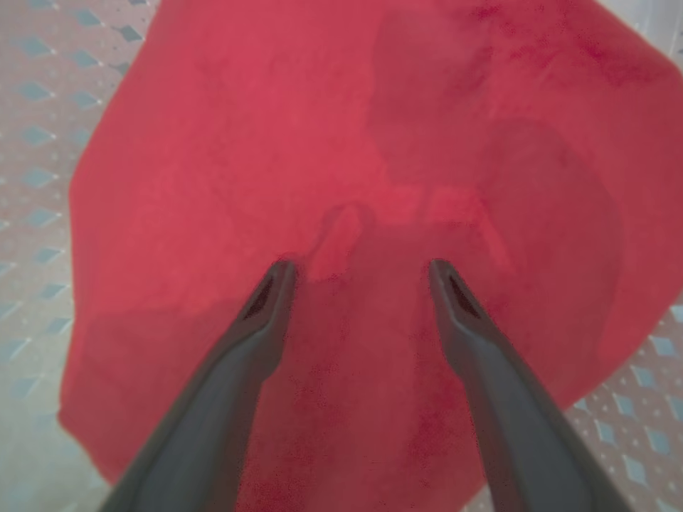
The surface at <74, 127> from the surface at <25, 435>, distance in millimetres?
98
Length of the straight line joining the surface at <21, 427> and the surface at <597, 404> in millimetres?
184
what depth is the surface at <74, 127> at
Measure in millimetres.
121
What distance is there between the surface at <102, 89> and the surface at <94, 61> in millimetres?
9
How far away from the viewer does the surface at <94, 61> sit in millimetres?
120
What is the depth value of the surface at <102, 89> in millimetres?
125
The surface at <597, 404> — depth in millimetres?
113
